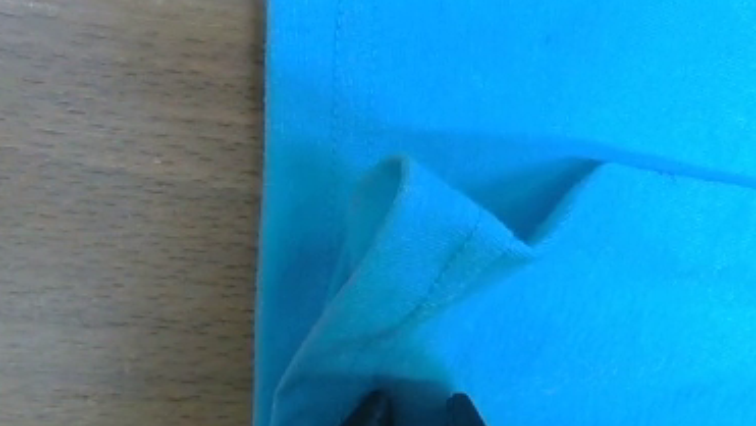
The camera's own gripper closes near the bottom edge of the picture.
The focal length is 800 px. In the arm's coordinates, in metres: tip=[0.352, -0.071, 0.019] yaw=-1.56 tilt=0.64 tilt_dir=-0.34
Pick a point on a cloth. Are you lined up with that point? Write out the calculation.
Cloth: pixel (679, 133)
Where the gripper would land if lowered straight down: (411, 408)
Gap right in the picture ≈ 0.052 m
Gap up in the picture ≈ 0.050 m
Picture right, in the arm's axes = (cos(yaw), sin(yaw)) = (cos(-1.56), sin(-1.56)) = (0.011, -1.000)
Picture up, in the arm's axes = (-sin(yaw), cos(yaw)) = (1.000, 0.011)
Move = gap right × picture right + gap up × picture up = 0.052 × (0.011, -1.000) + 0.050 × (1.000, 0.011) = (0.051, -0.051) m
Target = tip + move = (0.352, -0.071) + (0.051, -0.051) = (0.403, -0.122) m
Distance to move = √(0.051² + (-0.051)²) = 0.072 m
Lined up (within 0.02 m)? 0.072 ≥ 0.02, so no
